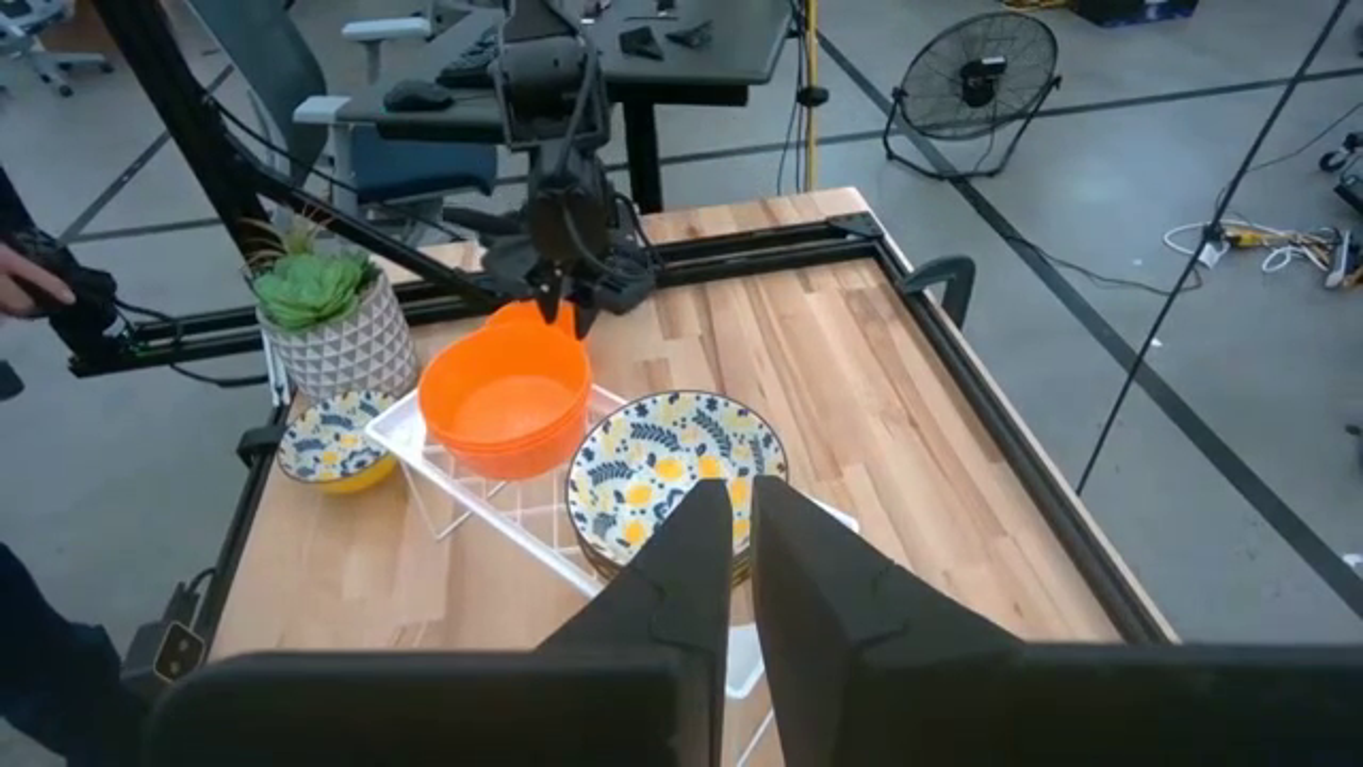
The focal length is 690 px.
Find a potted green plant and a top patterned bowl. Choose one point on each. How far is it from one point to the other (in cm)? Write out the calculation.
Potted green plant: at (329, 309), depth ~ 67.3 cm
Top patterned bowl: at (684, 437), depth ~ 43.1 cm
Gap in the image plane ~ 36.0 cm
Depth gap = 67.3 - 43.1 = 24.2 cm
Straight-line distance = sqrt(gap in the image plane**2 + depth gap**2) = sqrt(36.0**2 + 24.2**2) = 43.4 cm
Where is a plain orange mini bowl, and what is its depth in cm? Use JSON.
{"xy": [503, 390], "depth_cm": 52.5}
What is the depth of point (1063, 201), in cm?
259.0
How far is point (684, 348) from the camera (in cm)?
80.1
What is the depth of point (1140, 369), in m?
1.94
